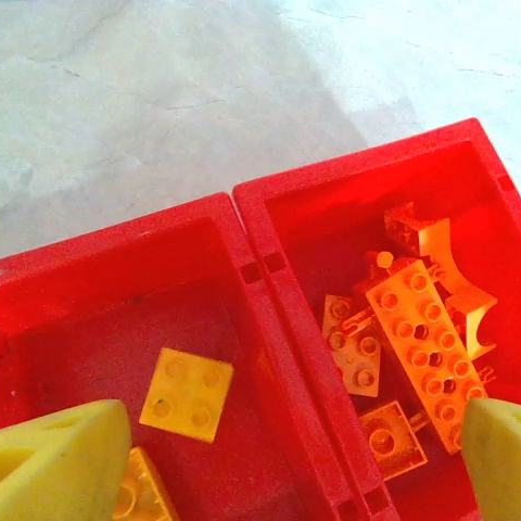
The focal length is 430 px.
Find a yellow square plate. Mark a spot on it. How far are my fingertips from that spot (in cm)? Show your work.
Where the fingertips would meet: pixel (294, 423), depth ≈ 9.3 cm
Yellow square plate: pixel (187, 394), depth ≈ 17.6 cm
Forward = object depth − fingertip depth = 17.6 − 9.3 = 8.3 cm
Right of the fingertips ≈ -4.4 cm
Down from the fingertips ≈ 2.0 cm
Distance = √(forward² + right² + down²) = √(8.3² + (-4.4)² + 2.0²) = 9.6 cm
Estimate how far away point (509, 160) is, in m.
0.290
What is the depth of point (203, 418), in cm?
17.5
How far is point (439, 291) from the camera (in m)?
0.217
